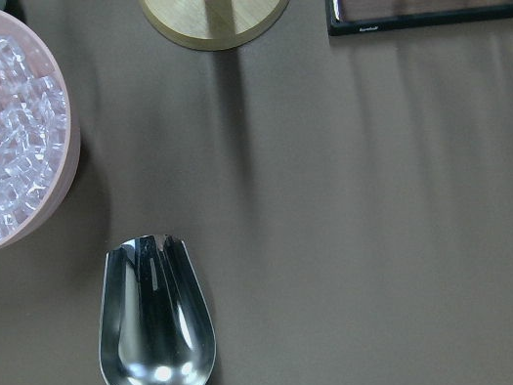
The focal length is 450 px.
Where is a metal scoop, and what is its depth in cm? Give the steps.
Location: (156, 336)
Edge pixels: (100, 352), (214, 352)
Size in the image = 214 − 100 = 114 px
True size ≈ 9.5 cm
Distance from the camera = focal length × true size ÷ size in the image = 450 × 9.5 ÷ 114 = 37.5 cm
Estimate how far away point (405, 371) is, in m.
0.385
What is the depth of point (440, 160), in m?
0.393
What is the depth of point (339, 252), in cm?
39.7
